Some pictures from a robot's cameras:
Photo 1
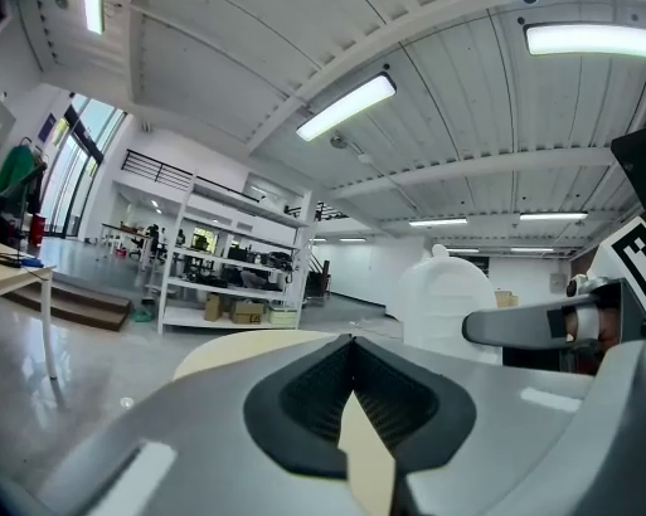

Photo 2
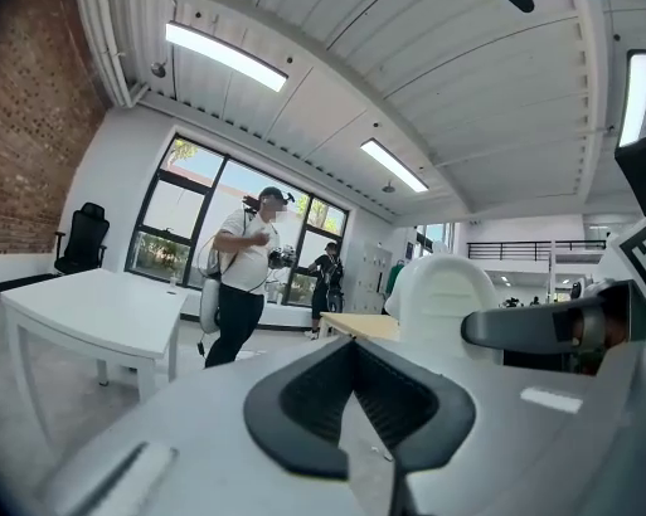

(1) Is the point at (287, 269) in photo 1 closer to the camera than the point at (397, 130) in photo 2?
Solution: No
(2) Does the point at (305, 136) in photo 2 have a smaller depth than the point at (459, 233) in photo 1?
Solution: Yes
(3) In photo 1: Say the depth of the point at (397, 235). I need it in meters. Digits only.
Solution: 5.19
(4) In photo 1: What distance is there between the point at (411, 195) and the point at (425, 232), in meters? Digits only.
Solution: 1.88
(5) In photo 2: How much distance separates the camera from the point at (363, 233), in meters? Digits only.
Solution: 3.97
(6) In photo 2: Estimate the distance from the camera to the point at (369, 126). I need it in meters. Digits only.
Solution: 1.89
